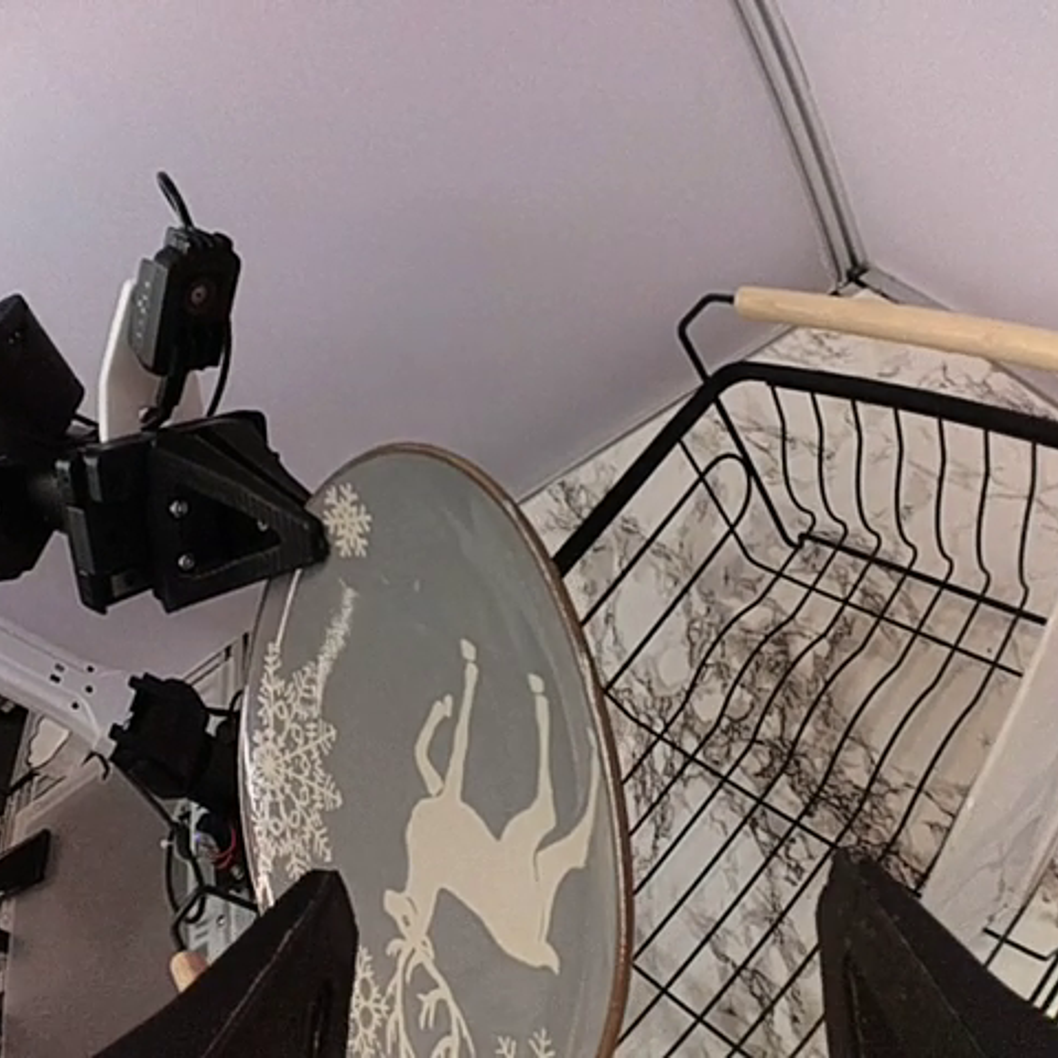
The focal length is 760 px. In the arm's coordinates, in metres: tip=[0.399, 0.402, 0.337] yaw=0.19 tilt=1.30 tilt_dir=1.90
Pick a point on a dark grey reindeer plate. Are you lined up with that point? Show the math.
Dark grey reindeer plate: pixel (428, 743)
Going straight down, the gripper lands at: (861, 1048)
Error right in the picture ≈ -0.071 m
Error up in the picture ≈ 0.070 m
Picture right, in the arm's axes = (cos(yaw), sin(yaw)) = (cos(0.19), sin(0.19)) = (0.982, 0.189)
Picture up, in the arm's axes = (-sin(yaw), cos(yaw)) = (-0.189, 0.982)
Move = error right × picture right + error up × picture up = -0.071 × (0.982, 0.189) + 0.070 × (-0.189, 0.982) = (-0.083, 0.055) m
New position = tip + move = (0.399, 0.402) + (-0.083, 0.055) = (0.316, 0.457) m
Distance to move = √((-0.083)² + 0.055²) = 0.100 m
Lined up (within 0.02 m)? 0.100 ≥ 0.02, so no
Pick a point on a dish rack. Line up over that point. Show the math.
Dish rack: pixel (816, 578)
Going straight down, the gripper lands at: (861, 1048)
Error right in the picture ≈ 0.032 m, after correcting for the viewing angle (in raw pixels, the point is left of the landing spot)
Error up in the picture ≈ 0.302 m
Picture right, in the arm's axes = (cos(yaw), sin(yaw)) = (cos(0.19), sin(0.19)) = (0.982, 0.189)
Picture up, in the arm's axes = (-sin(yaw), cos(yaw)) = (-0.189, 0.982)
Move = error right × picture right + error up × picture up = 0.032 × (0.982, 0.189) + 0.302 × (-0.189, 0.982) = (-0.026, 0.303) m
New position = tip + move = (0.399, 0.402) + (-0.026, 0.303) = (0.373, 0.705) m
Distance to move = √((-0.026)² + 0.303²) = 0.304 m
Lined up before moving (within 0.02 m)? 0.304 ≥ 0.02, so no
